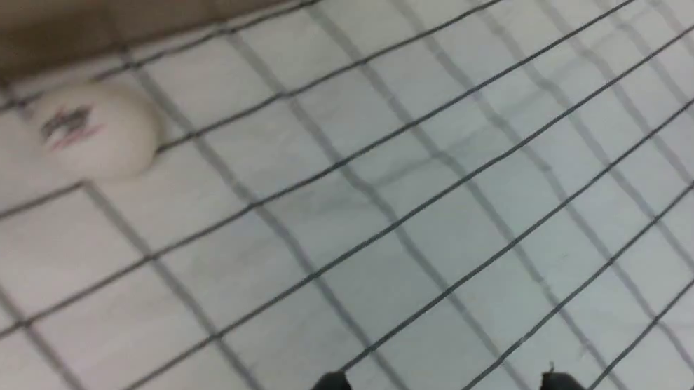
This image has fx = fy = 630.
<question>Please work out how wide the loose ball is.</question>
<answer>4 cm.</answer>
